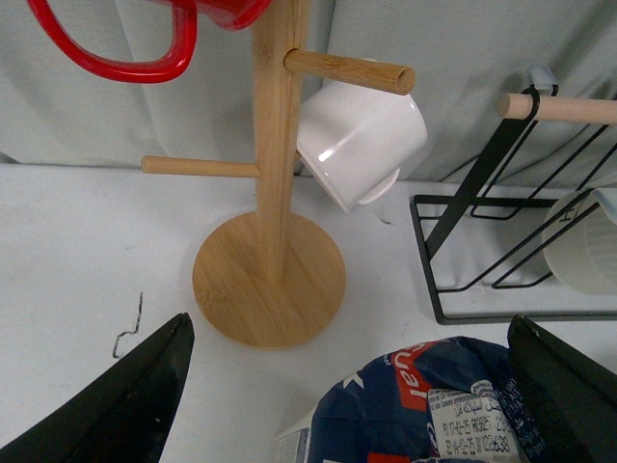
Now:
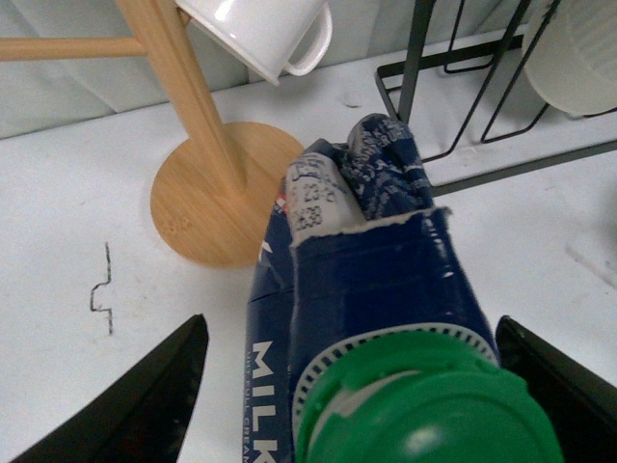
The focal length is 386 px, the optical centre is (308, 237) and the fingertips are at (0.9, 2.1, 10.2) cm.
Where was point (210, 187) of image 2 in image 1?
[250, 267]
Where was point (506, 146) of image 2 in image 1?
[511, 294]
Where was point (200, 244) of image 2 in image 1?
[231, 318]
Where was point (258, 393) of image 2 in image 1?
out of view
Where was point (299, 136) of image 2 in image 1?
[337, 239]
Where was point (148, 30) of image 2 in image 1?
[272, 164]
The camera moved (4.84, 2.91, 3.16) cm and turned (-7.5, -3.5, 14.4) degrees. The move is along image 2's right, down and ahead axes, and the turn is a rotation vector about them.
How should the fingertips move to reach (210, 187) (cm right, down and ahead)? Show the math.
In image 1: (250, 267)
Lens distortion: small
Without the rotation = (250, 267) rotated by (7.5, 3.5, -14.4) degrees = (277, 227)
Parallax in x = 277 - 210 = 67 px
Pixels from centre = 277 - 308 = -31 px
Depth = (focal length · move right - pixels from centre · move ahead) / parallax = (386 · 4.84 - (-31) · 3.16) / 67 = (1868.24 - (-97.96)) / 67 = 1966.2 / 67 = 29.3 cm
Right of the camera = (x - centre x) · depth / focal length = (210 - 308) · 29.3 / 386 = -7.4 cm
Down from the camera = (y - centre y) · depth / focal length = (187 - 237) · 29.3 / 386 = -3.8 cm
From the fingertips = (right, down, depth) - fingertips = (-7.4, -3.8, 29.3) - (0.9, 2.1, 10.2) = (-8.3, -5.9, 19.1) cm
Would closing now pinch that exact spot? no
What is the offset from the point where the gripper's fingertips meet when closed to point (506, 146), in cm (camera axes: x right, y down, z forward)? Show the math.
In image 1: (511, 294)
Lens distortion: small
Without the rotation = (511, 294) rotated by (7.5, 3.5, -14.4) degrees = (543, 188)
Parallax in y = 188 - 146 = 42 px
Pixels from centre = 188 - 237 = -49 px
Depth = (focal length · move down - pixels from centre · move ahead) / parallax = (386 · 2.91 - (-49) · 3.16) / 42 = (1123.26 - (-154.84)) / 42 = 1278.1 / 42 = 30.4 cm
Right of the camera ≈ 15.7 cm
Down from the camera ≈ -7.3 cm
From the fingertips = (right, down, depth) - fingertips = (15.7, -7.3, 30.4) - (0.9, 2.1, 10.2) = (14.8, -9.4, 20.2) cm
Would closing now pinch that exact spot? no
